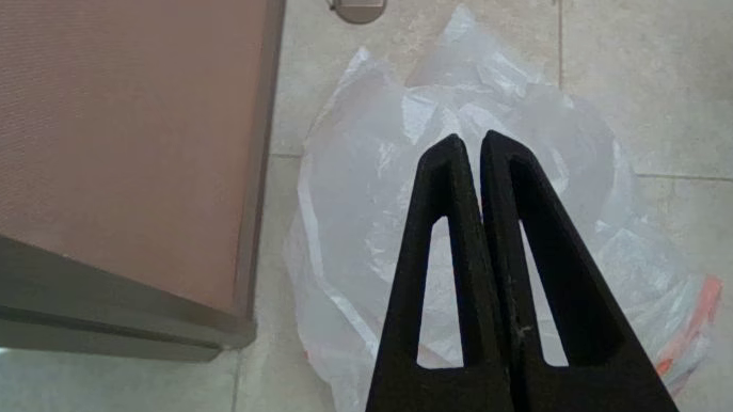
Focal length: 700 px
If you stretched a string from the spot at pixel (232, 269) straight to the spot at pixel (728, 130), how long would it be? 0.536 m
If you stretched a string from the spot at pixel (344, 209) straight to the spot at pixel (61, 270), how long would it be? 0.253 m
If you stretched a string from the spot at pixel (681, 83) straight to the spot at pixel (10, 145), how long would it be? 0.687 m
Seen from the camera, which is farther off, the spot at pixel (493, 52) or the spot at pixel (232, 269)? The spot at pixel (493, 52)
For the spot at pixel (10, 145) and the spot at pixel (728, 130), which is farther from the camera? The spot at pixel (728, 130)
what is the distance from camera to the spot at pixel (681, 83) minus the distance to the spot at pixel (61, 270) 0.451 m
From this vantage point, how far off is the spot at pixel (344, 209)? 0.525 m
